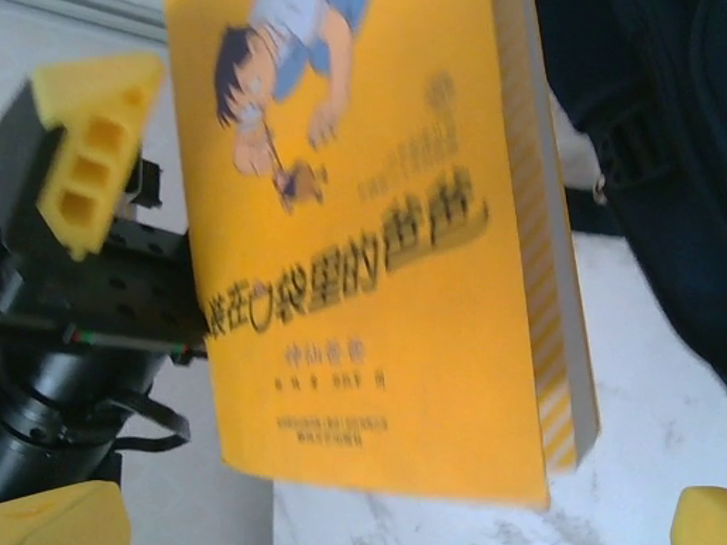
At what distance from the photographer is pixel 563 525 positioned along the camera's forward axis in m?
0.299

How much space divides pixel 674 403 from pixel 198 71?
0.247 metres

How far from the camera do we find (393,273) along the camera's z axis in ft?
0.415

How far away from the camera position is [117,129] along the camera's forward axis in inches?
5.51

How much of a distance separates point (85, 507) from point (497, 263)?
3.13 inches

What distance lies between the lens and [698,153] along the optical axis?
18.9 centimetres

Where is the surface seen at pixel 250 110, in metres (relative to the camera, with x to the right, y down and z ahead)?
(-0.034, -0.049, 0.171)

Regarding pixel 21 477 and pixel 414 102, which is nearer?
pixel 414 102

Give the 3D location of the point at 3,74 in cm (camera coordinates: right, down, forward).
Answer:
(-39.3, -21.6, 63.3)

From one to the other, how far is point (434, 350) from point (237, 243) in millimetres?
88

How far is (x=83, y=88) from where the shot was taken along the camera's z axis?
5.41 inches

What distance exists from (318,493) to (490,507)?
27.0cm

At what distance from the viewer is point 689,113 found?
0.634ft

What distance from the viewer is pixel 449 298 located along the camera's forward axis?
0.113 metres

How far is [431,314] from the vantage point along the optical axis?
0.118 m

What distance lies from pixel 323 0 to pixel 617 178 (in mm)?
149

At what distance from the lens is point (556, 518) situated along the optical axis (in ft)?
0.994

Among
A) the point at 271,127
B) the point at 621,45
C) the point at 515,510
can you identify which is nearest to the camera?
the point at 271,127

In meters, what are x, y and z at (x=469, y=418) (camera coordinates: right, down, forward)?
(0.022, 0.030, 0.110)

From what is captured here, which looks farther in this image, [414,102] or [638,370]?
[638,370]

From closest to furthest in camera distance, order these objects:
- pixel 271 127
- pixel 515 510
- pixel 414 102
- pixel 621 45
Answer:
pixel 414 102 < pixel 271 127 < pixel 621 45 < pixel 515 510

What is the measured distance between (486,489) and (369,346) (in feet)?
0.142

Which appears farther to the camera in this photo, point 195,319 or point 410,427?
point 195,319
